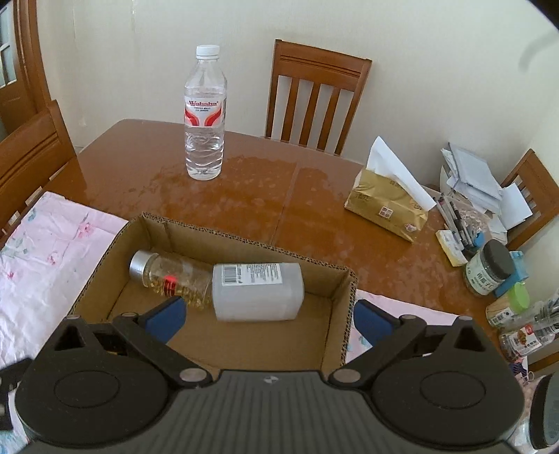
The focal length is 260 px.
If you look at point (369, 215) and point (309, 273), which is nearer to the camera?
point (309, 273)

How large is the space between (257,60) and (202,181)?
2.743 ft

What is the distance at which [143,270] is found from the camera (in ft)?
0.81

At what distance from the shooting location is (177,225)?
27.0cm

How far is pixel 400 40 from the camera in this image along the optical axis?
697mm

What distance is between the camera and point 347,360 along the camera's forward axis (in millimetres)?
264

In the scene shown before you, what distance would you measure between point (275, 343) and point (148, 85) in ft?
4.62

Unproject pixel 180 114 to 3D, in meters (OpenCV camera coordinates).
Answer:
(-0.476, -0.660, 1.200)

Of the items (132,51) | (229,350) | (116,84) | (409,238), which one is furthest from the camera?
(116,84)

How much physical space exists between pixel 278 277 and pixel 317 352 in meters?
0.10

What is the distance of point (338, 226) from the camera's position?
0.39 m

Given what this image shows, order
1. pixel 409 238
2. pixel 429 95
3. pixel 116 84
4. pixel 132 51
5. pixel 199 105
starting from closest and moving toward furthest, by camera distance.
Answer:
pixel 199 105 < pixel 409 238 < pixel 429 95 < pixel 132 51 < pixel 116 84

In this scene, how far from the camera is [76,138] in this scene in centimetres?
147.0

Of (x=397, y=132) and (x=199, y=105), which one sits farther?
(x=397, y=132)

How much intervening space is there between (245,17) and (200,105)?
0.86 m

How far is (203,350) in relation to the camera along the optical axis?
9.66 inches

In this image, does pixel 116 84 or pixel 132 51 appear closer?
pixel 132 51

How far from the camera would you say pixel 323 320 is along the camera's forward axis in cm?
28.1

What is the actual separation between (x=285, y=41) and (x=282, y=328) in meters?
1.01

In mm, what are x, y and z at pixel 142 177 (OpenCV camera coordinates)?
(-227, -110, 414)

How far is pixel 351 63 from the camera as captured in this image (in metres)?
0.80

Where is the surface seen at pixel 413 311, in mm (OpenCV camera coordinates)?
(196, 99, 308)

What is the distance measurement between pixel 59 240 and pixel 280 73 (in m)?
0.95
